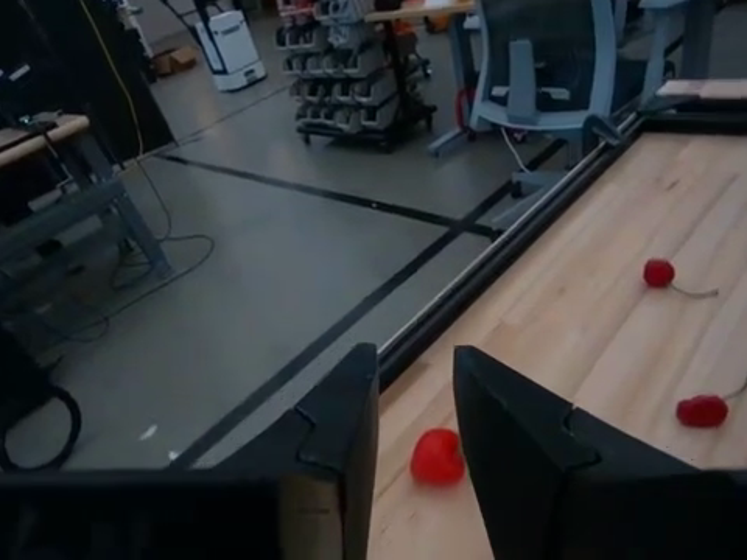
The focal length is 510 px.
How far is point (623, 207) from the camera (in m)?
0.56
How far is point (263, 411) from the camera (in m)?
1.68
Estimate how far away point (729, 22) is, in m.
3.51
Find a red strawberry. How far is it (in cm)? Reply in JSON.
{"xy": [438, 456], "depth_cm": 34.1}
